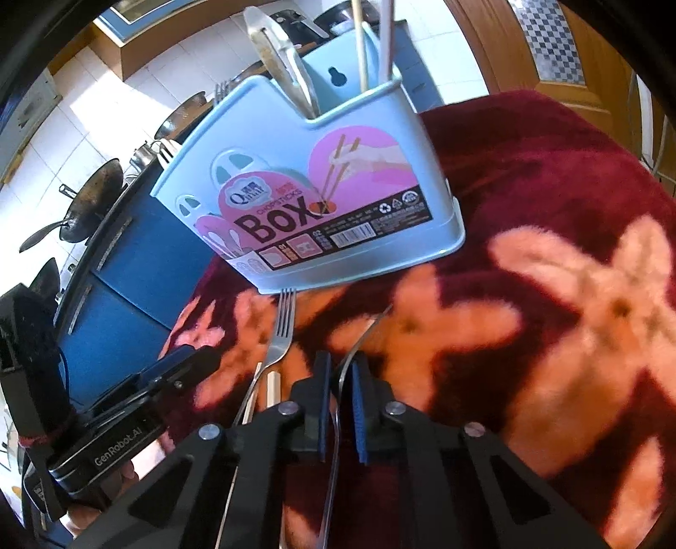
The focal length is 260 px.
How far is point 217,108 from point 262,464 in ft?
0.47

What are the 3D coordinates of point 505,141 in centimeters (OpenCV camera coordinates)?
(16.0, -14.6, 17.9)

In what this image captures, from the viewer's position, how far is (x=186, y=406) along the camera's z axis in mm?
194

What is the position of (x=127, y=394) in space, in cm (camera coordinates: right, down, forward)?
(-16.4, 7.8, 13.9)

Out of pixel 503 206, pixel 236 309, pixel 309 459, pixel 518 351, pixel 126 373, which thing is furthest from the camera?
pixel 126 373

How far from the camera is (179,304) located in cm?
59.3

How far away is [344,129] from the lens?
3.97 inches

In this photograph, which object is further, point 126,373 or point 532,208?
point 126,373

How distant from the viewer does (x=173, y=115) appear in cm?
51.7

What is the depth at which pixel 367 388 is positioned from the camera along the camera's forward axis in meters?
0.09

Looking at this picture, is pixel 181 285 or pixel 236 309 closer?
pixel 236 309

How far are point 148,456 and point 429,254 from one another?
13.09 inches

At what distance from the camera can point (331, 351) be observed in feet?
0.49

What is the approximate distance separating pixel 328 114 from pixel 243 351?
177mm

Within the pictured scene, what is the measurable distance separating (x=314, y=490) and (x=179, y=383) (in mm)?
99

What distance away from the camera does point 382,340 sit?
13.6 centimetres

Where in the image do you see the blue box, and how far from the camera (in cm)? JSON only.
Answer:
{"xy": [295, 189], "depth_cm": 13.0}

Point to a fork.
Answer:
(343, 376)

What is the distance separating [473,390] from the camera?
0.307ft
